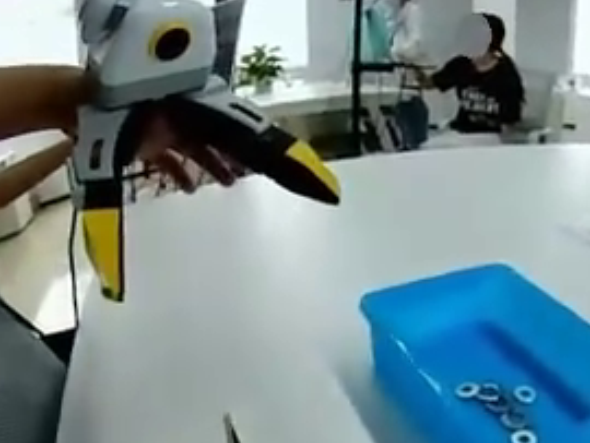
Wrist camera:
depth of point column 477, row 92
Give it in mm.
Estimated at 2129 millimeters.
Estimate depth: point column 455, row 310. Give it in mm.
324 millimeters, roughly.
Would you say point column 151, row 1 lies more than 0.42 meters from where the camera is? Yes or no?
No.
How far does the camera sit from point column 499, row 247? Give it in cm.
Depth: 47.3 centimeters.
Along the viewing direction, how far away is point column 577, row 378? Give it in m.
Depth: 0.248 meters.
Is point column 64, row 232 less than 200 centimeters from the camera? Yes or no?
No.
